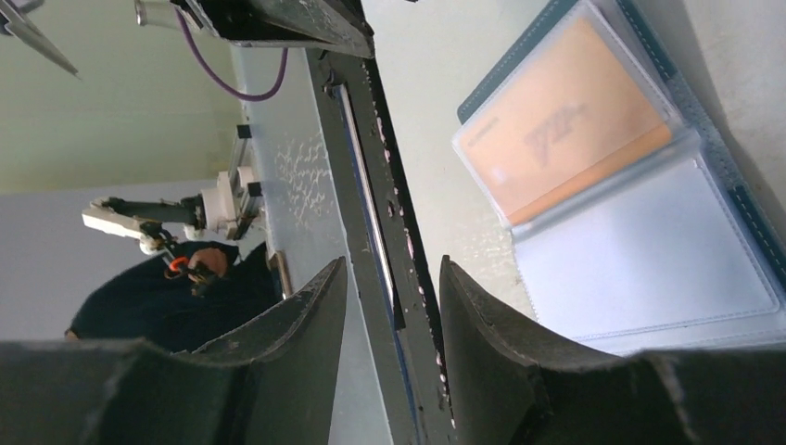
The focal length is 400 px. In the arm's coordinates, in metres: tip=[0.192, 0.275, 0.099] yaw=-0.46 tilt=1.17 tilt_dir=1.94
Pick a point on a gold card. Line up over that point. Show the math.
Gold card: at (571, 122)
Going straight down, the gripper lands at: (538, 240)
Error right in the image ≈ 0.015 m
Error up in the image ≈ 0.055 m
Image right, in the arm's axes = (cos(yaw), sin(yaw)) = (cos(-0.46), sin(-0.46)) = (0.896, -0.444)
Image up, in the arm's axes = (-sin(yaw), cos(yaw)) = (0.444, 0.896)
Move = error right × image right + error up × image up = 0.015 × (0.896, -0.444) + 0.055 × (0.444, 0.896) = (0.038, 0.043) m
Goal = tip + move = (0.192, 0.275) + (0.038, 0.043) = (0.230, 0.318) m
Length of the move = √(0.038² + 0.043²) = 0.057 m
Lined up to begin with (within 0.02 m)? 0.057 ≥ 0.02, so no
